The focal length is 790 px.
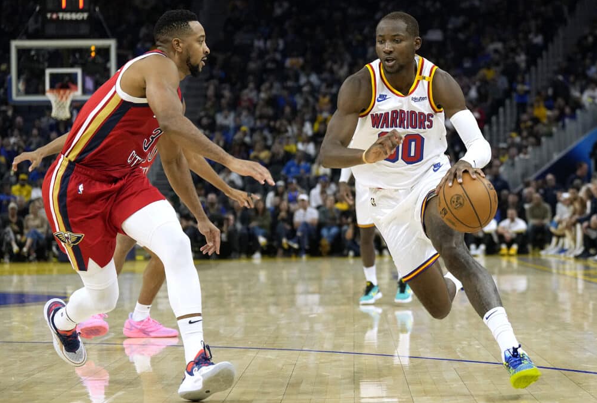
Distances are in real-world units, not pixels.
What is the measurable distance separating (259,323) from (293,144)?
12.5m

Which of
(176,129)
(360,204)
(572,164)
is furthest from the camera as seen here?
(572,164)

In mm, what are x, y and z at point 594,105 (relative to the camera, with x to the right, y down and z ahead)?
(7216, -2328, 19292)

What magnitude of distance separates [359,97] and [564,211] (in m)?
11.6

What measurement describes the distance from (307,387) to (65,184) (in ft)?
5.67

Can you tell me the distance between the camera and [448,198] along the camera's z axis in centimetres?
424

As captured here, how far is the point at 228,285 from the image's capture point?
1033cm

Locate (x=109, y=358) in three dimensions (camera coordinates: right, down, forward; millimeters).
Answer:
(-1245, 1036, 5205)

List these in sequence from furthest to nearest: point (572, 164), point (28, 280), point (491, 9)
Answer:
point (491, 9), point (572, 164), point (28, 280)

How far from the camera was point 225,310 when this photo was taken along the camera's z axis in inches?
303

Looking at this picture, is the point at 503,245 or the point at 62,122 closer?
the point at 503,245

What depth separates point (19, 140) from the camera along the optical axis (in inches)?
757

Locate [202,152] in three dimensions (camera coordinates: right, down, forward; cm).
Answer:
(-46, -24, 382)

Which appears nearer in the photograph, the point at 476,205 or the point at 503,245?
the point at 476,205

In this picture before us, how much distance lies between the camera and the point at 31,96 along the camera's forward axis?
13.6m

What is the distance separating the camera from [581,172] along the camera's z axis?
54.7 feet

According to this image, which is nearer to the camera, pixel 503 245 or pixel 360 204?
pixel 360 204

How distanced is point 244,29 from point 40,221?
11668mm

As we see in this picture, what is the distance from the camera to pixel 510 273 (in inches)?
454

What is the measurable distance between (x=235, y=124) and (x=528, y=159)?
7317 millimetres

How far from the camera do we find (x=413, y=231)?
5123mm

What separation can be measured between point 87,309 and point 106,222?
54 cm

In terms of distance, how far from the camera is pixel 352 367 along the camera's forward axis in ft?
15.7
